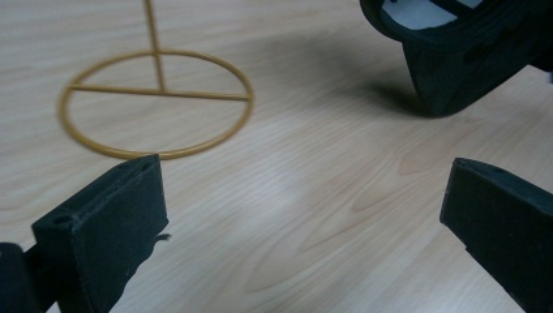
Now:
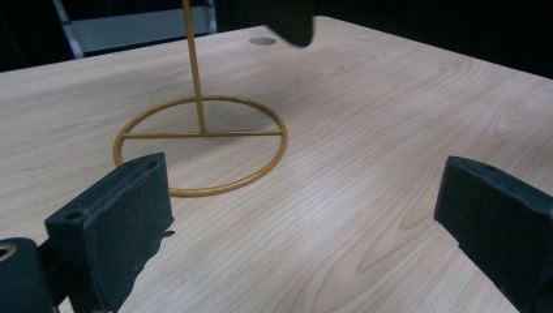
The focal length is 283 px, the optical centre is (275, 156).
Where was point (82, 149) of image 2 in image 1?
[23, 97]
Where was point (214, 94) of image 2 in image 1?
[183, 49]
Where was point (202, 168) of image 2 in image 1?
[156, 130]
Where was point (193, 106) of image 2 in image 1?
[157, 60]
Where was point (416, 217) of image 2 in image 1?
[370, 199]
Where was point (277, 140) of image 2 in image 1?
[241, 106]
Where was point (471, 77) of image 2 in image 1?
hidden
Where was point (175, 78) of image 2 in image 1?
[141, 26]
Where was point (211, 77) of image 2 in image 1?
[183, 29]
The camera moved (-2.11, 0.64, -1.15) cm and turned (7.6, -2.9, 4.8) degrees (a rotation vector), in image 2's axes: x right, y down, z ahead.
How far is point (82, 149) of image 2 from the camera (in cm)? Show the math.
Same point in image 1: (23, 97)
Lens distortion: small
Corrected for the turn = (23, 97) rotated by (-7.6, 2.9, -4.8) degrees = (48, 156)
Parallax in x = 48 - 82 = -34 px
Pixels from centre = 48 - 275 = -227 px
Depth = (focal length * move right - pixels from centre * move ahead) / parallax = (283 * (-2.11) - (-227) * (-1.15)) / (-34) = (-597.13 - 261.05) / (-34) = -858.18 / (-34) = 25.2 cm
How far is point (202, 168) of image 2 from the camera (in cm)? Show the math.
Same point in image 1: (156, 130)
Lens distortion: small
Corrected for the turn = (156, 130) rotated by (-7.6, 2.9, -4.8) degrees = (172, 177)
Parallax in x = 172 - 202 = -30 px
Pixels from centre = 172 - 275 = -103 px
Depth = (focal length * move right - pixels from centre * move ahead) / parallax = (283 * (-2.11) - (-103) * (-1.15)) / (-30) = (-597.13 - 118.45) / (-30) = -715.58 / (-30) = 23.9 cm
